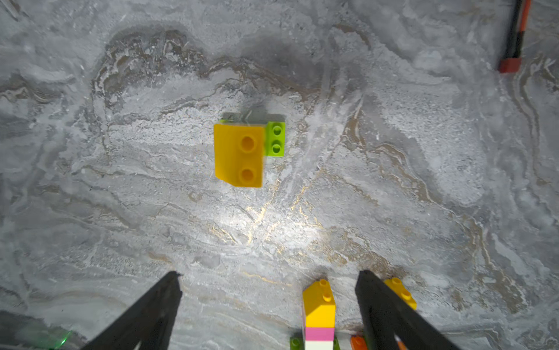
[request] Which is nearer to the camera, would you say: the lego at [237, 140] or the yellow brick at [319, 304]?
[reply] The lego.
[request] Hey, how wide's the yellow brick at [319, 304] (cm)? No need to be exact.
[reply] Probably around 4 cm.
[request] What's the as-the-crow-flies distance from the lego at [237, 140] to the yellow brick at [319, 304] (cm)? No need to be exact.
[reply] The distance is about 20 cm.
